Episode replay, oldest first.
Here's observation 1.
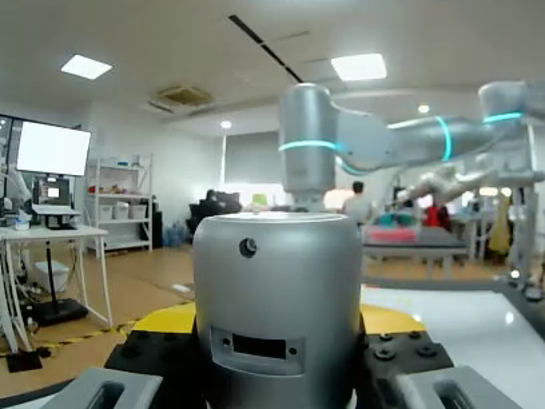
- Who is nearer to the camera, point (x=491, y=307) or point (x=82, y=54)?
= point (x=491, y=307)
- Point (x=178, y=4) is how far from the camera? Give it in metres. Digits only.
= 1.93
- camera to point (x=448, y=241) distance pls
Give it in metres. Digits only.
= 1.55
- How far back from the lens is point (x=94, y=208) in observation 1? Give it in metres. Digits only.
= 3.98
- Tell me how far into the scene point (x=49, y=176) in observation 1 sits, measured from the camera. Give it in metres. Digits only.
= 1.68
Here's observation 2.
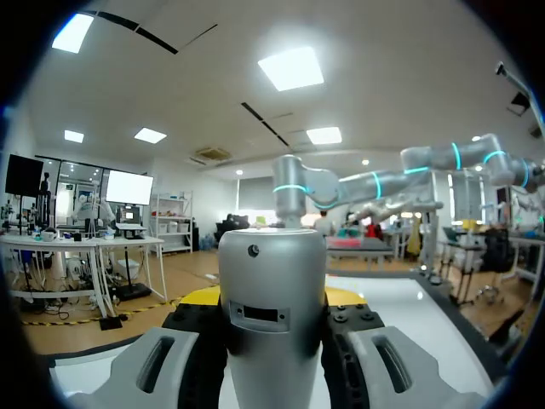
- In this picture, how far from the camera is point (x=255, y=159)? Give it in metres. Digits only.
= 4.56
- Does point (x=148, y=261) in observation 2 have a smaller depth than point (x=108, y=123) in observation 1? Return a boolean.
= True
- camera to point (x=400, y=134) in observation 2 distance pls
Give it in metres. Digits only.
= 2.64
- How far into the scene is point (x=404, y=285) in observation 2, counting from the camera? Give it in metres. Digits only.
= 0.51
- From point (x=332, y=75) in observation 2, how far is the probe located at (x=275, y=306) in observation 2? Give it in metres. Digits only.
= 2.34
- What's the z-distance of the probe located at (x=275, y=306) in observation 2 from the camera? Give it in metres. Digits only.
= 0.07
